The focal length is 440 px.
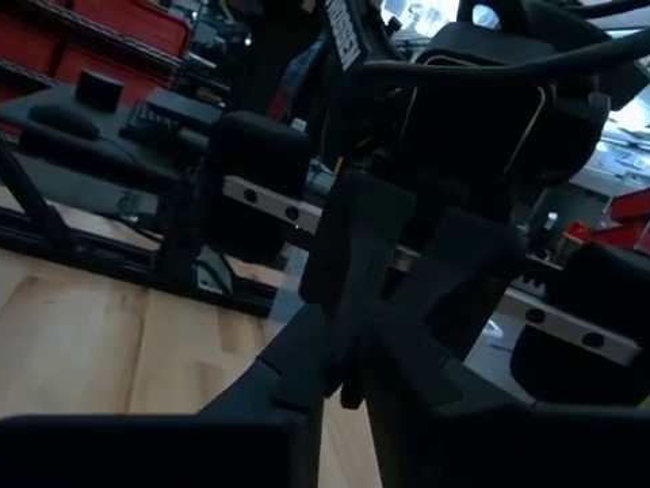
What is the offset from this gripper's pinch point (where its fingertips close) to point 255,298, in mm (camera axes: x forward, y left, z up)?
(519, 103, -60)

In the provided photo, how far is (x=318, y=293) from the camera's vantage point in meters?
0.17

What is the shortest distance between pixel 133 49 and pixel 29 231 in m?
1.91

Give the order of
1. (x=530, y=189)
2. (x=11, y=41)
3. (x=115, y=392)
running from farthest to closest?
(x=11, y=41) → (x=115, y=392) → (x=530, y=189)

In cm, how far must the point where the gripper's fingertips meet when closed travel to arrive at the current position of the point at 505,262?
7.3

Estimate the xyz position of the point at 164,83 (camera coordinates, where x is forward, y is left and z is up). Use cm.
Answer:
(223.3, 83.7, 83.4)

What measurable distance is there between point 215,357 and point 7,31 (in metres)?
2.19

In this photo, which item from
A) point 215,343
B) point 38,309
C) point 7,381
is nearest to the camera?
point 7,381

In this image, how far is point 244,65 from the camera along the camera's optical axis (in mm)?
474

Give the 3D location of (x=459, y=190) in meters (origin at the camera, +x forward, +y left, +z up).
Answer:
(0.176, -0.052, 0.021)

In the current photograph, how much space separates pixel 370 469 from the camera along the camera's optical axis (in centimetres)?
44.2

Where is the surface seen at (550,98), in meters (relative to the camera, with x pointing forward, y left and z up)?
(0.158, -0.078, 0.050)

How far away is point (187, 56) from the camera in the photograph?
2246 mm

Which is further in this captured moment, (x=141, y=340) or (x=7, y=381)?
(x=141, y=340)

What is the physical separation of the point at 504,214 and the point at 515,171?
17 mm

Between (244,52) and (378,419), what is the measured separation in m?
0.46

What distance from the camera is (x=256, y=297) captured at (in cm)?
63.5

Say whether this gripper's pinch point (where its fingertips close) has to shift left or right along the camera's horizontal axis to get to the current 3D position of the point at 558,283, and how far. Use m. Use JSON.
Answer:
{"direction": "right", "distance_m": 0.083}

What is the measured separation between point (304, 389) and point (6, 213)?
61.0 cm

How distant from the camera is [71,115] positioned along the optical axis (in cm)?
79.1

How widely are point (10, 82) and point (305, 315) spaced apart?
8.170ft

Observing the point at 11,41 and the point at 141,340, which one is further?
the point at 11,41

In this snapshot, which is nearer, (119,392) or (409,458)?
(409,458)

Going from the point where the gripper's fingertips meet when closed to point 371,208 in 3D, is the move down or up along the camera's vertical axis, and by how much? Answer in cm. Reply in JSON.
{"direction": "up", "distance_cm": 3.2}

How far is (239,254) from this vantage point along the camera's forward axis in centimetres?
20.1

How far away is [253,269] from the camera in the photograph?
29.84 inches

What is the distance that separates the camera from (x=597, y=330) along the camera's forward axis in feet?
0.53
